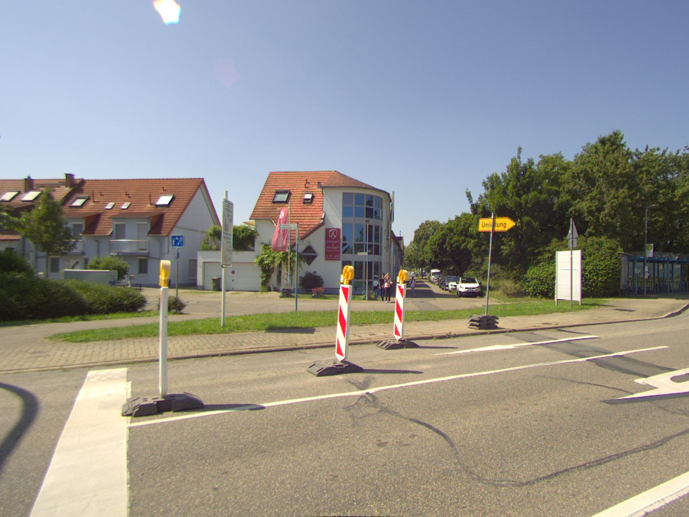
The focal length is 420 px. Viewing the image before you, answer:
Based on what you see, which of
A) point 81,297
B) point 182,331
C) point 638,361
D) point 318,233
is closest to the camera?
point 638,361

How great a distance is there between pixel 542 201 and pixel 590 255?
15.2ft

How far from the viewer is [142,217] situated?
35.8 m

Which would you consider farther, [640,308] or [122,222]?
[122,222]

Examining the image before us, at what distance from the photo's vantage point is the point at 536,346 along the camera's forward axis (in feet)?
27.0

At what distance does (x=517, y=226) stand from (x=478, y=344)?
21.5 m

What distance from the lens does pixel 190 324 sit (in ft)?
33.5

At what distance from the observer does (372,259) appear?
34.6 metres

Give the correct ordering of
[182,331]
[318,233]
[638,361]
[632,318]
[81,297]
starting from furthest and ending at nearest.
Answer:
[318,233]
[81,297]
[632,318]
[182,331]
[638,361]

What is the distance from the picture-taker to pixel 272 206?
34.7 metres

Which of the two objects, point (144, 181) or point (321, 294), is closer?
point (321, 294)

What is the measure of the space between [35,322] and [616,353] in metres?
13.8

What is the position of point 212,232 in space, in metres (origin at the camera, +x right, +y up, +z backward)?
(-10.72, 2.00, -34.87)

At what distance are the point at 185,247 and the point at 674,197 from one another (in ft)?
127

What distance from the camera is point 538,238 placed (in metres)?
28.1

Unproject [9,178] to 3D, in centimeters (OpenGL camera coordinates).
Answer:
(-3356, 771, -4338)

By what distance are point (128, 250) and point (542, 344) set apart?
3438cm

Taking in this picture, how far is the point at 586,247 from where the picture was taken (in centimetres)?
2484

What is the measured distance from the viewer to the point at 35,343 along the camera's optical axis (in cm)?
803

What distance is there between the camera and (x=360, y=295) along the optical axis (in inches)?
1105

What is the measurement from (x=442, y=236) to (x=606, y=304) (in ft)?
72.3

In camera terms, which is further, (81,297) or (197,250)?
(197,250)

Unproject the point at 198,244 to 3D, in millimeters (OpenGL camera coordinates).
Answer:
(-14095, 1325, -41338)
